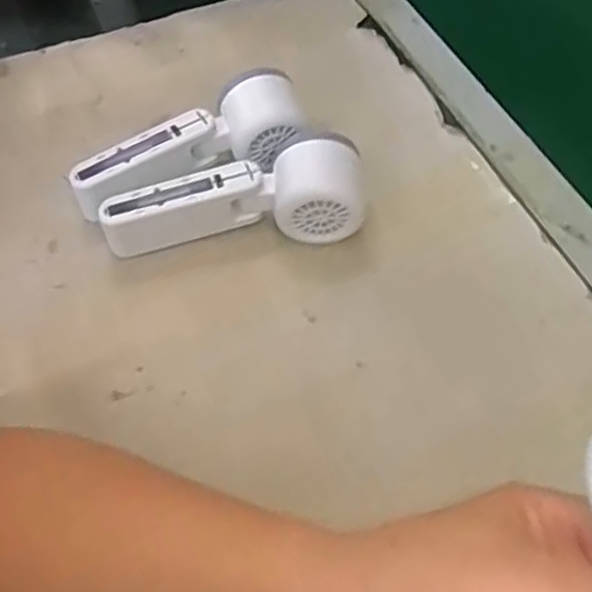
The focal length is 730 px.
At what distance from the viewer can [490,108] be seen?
545 mm

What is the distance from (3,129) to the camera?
0.535 metres

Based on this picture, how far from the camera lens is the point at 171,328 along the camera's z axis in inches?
17.66

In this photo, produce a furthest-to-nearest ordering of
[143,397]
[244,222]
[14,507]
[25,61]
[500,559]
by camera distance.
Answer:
[25,61] → [244,222] → [143,397] → [14,507] → [500,559]

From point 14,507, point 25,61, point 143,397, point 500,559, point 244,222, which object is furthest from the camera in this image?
point 25,61

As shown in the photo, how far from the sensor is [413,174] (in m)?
0.505

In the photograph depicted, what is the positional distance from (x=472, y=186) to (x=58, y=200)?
0.934ft

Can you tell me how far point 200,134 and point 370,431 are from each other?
0.218 metres

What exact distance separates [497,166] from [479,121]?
44 millimetres

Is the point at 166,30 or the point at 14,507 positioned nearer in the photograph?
the point at 14,507

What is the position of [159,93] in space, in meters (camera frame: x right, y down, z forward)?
(-0.110, -0.162, 0.563)

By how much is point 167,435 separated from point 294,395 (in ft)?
0.241

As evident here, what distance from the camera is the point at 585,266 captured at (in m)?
0.478

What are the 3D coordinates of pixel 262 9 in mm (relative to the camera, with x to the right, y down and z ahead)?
(-29, -254, 616)

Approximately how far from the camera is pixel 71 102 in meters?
0.550

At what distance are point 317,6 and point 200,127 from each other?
7.92 inches

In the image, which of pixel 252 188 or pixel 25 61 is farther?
pixel 25 61

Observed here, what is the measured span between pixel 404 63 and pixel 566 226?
18.5cm

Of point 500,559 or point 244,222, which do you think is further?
point 244,222

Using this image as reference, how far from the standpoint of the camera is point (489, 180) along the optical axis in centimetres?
50.5

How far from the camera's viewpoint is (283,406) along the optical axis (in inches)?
16.74

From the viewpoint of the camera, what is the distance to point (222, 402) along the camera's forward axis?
1.394ft

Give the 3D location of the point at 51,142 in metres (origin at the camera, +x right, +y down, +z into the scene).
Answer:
(-0.184, -0.116, 0.532)
